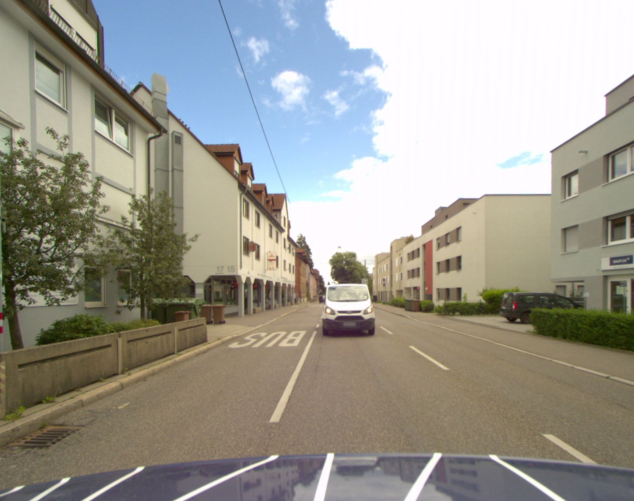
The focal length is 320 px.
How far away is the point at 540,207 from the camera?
24.9m

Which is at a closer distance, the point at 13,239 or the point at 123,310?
the point at 13,239

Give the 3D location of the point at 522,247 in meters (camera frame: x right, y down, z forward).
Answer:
(16.30, -0.23, 24.62)

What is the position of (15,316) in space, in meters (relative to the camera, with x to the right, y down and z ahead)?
(-5.79, 1.31, 6.25)

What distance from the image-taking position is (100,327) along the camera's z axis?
797cm

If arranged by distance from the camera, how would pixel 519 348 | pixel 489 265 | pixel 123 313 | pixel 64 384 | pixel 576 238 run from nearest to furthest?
pixel 64 384 < pixel 519 348 < pixel 123 313 < pixel 576 238 < pixel 489 265

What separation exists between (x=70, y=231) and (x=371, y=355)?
756 centimetres

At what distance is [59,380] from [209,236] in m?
18.0

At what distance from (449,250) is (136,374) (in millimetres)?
31968

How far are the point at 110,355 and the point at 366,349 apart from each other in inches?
242

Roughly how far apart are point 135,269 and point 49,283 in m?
3.24

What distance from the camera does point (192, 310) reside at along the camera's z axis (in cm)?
1298

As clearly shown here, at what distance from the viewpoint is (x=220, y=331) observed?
14730 millimetres

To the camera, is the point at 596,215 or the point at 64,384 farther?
the point at 596,215

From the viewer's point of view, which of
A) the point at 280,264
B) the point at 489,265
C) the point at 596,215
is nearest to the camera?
the point at 596,215

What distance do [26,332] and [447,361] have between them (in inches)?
419

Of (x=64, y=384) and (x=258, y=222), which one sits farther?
(x=258, y=222)

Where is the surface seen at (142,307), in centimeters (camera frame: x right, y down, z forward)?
(-700, 233, 1288)

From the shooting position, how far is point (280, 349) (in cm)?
973

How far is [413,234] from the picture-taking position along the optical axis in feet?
170

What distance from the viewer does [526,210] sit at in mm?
24991

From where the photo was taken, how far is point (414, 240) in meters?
51.7

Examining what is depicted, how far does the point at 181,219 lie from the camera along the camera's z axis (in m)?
22.2
